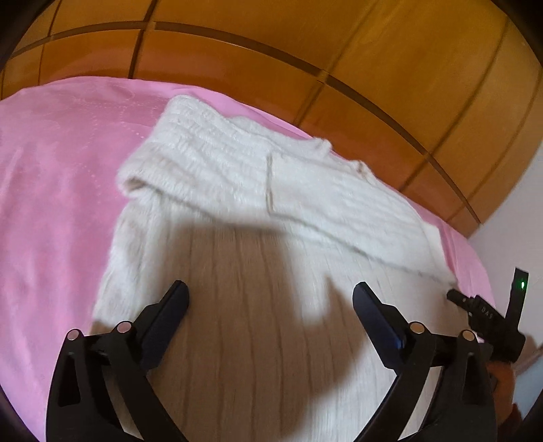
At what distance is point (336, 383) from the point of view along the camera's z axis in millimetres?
108

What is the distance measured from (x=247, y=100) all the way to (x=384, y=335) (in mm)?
423

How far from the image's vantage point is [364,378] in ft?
0.379

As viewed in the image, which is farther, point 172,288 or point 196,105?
point 196,105

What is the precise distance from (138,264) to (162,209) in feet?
0.153

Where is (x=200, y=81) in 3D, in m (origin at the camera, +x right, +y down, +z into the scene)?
(-0.139, -0.278, 0.313)

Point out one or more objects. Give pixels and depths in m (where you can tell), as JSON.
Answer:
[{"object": "pink sheet", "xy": [51, 204]}, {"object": "white wall", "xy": [509, 221]}, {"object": "white ribbed knit sweater", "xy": [258, 340], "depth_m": 0.112}]

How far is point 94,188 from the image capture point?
0.125m

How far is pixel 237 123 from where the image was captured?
224 mm

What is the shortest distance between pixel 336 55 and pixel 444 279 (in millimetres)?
437

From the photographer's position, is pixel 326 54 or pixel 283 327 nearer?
pixel 283 327

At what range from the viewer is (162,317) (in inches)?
3.08

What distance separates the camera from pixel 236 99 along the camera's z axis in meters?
0.355

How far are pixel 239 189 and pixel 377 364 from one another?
0.616 ft

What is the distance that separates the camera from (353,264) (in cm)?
18.8

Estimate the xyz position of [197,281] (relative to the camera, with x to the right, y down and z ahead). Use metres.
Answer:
(-0.046, 0.034, 0.119)

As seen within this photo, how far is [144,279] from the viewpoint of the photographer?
0.104m

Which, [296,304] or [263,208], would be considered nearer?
[296,304]
